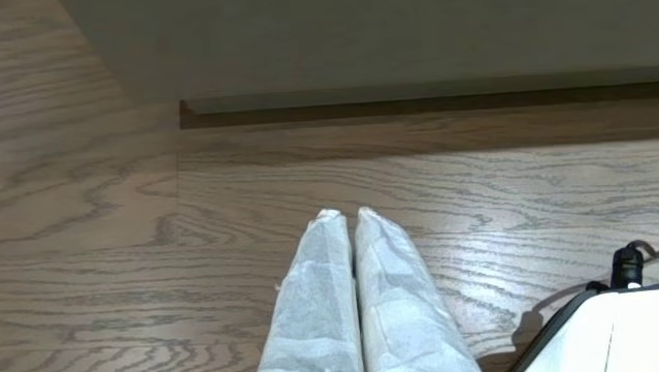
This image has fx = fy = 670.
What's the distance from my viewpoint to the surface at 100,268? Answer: It's 87.5 centimetres away.
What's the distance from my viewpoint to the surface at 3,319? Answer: It's 85.2 centimetres away.
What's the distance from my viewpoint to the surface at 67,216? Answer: It's 89.9 centimetres away.
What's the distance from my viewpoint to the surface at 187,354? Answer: It's 83.3 centimetres away.
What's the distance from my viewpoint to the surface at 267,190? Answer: It's 90.2 centimetres away.
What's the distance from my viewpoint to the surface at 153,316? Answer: It's 85.0 centimetres away.
